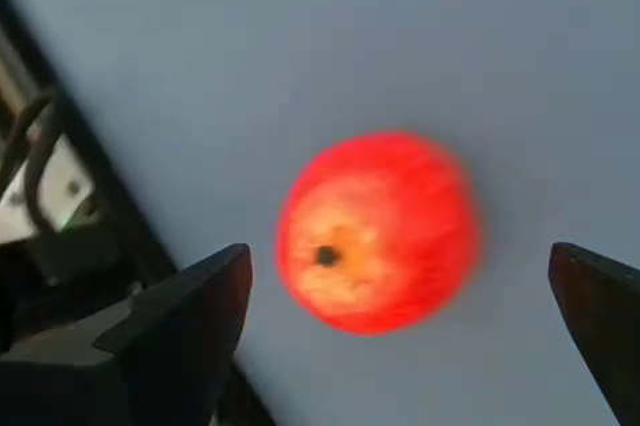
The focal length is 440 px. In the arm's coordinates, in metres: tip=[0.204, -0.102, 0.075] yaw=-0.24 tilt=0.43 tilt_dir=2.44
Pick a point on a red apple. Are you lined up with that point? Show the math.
Red apple: at (379, 230)
Where the gripper would land: (436, 224)
Gap right in the image ≈ -0.018 m
Gap up in the image ≈ -0.001 m
Image right, in the arm's axes = (cos(yaw), sin(yaw)) = (cos(-0.24), sin(-0.24)) = (0.971, -0.238)
Image up, in the arm's axes = (-sin(yaw), cos(yaw)) = (0.238, 0.971)
Move = gap right * image right + gap up * image up = -0.018 * (0.971, -0.238) + (-0.001) * (0.238, 0.971) = (-0.018, 0.003) m
Goal = tip + move = (0.204, -0.102) + (-0.018, 0.003) = (0.186, -0.099) m
Length of the move = sqrt((-0.018)^2 + 0.003^2) = 0.018 m
Lined up (within 0.02 m)? 0.018 < 0.02, so yes
